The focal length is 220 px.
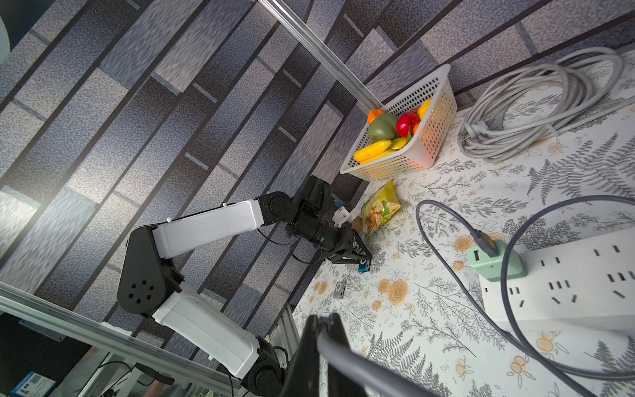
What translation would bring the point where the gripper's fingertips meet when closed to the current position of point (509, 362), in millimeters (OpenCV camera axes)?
(216, 123, 159)

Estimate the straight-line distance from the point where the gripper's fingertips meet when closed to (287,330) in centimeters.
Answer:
69.7

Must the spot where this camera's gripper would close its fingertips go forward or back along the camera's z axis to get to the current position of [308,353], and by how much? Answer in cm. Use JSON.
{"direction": "back", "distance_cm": 2.4}

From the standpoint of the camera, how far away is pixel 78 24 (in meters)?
0.566

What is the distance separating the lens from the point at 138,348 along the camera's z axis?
638mm

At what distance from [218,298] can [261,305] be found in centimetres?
14.1

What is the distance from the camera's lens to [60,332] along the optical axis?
0.582 m

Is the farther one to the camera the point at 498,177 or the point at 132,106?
the point at 132,106

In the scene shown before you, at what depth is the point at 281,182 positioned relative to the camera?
0.762m

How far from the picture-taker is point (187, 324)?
15.25 inches

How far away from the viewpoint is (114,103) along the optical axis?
600 millimetres

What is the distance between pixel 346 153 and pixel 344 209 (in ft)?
0.976

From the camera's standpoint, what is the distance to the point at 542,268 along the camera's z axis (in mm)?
251

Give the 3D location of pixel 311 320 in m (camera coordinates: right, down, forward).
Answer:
(-0.003, 0.045, 0.088)

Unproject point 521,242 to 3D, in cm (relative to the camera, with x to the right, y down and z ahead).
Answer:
(27.9, 5.5, 30.8)

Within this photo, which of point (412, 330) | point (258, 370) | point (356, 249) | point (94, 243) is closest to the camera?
point (412, 330)

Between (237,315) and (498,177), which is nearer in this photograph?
(498,177)

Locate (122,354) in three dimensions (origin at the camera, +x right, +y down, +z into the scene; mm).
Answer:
(-560, 406, 625)

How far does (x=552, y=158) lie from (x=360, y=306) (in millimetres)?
415

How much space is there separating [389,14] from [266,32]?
39.4 centimetres

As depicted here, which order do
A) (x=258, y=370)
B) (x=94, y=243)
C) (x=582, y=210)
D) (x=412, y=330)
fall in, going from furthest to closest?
(x=94, y=243) > (x=258, y=370) > (x=412, y=330) > (x=582, y=210)

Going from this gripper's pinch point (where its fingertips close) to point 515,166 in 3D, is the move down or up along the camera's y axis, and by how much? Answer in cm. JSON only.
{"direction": "up", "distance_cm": 10.4}

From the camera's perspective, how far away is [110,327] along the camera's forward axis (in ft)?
2.076

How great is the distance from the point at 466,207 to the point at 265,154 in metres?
0.580

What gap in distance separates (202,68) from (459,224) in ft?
2.549

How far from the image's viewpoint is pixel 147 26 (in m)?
0.614

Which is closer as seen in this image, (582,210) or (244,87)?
(582,210)
